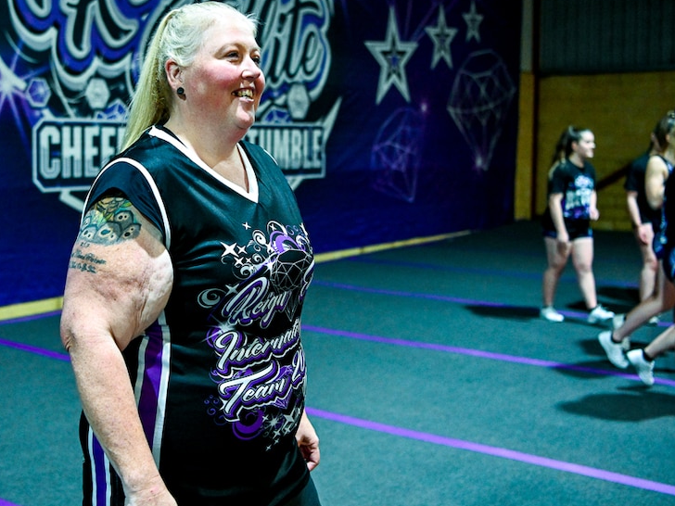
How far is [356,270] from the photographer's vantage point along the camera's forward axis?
9.97m

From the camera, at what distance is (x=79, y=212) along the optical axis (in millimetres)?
7802

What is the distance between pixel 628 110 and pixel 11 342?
11501 millimetres

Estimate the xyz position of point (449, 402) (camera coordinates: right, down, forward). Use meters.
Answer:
(0.65, 0.87, 4.90)

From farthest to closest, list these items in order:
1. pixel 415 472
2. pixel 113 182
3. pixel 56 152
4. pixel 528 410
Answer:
pixel 56 152
pixel 528 410
pixel 415 472
pixel 113 182

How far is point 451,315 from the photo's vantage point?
7286 mm

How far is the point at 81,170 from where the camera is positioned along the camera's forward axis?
7.64 m

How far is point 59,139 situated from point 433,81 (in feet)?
21.7

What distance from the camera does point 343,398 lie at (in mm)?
4981

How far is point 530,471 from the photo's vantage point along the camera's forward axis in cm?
390

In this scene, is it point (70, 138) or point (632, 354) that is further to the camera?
point (70, 138)

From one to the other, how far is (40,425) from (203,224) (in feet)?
10.7

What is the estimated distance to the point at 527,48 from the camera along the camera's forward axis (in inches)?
602

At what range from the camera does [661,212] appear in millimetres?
5635

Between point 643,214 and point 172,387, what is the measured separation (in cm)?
573

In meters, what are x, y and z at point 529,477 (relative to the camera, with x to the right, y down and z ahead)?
(0.88, 1.02, 3.82)

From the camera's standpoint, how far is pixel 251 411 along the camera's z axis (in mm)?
1766

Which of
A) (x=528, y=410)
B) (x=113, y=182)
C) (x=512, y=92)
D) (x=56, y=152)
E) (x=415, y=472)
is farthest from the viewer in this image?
(x=512, y=92)

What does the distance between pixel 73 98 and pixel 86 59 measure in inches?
15.0

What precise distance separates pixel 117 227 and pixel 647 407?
4.04 meters

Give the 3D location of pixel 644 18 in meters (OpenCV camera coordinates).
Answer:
(5.26, -4.02, 14.38)

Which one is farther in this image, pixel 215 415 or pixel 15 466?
pixel 15 466

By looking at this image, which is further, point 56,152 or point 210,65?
point 56,152
